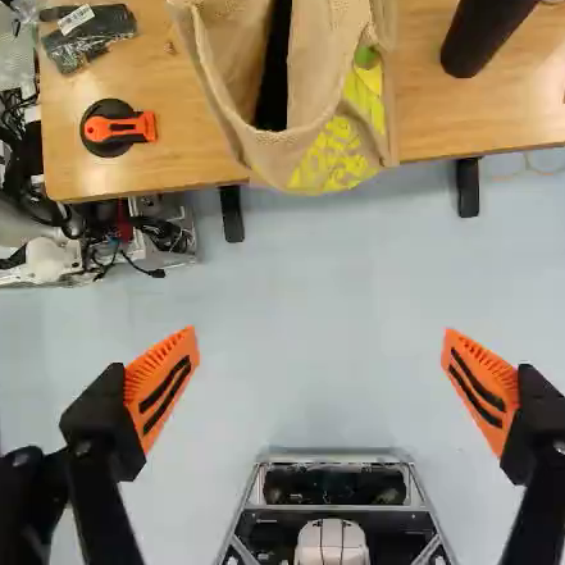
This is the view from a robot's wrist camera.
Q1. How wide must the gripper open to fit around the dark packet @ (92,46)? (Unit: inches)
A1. 3.3in

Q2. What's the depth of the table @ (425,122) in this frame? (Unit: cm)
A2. 44.5cm

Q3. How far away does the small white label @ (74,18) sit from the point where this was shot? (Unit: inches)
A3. 17.6in

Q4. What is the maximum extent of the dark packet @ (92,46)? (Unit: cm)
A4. 14.5cm

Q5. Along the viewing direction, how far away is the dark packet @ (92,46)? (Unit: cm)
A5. 45.0cm

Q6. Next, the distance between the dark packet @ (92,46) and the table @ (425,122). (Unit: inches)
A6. 19.9in

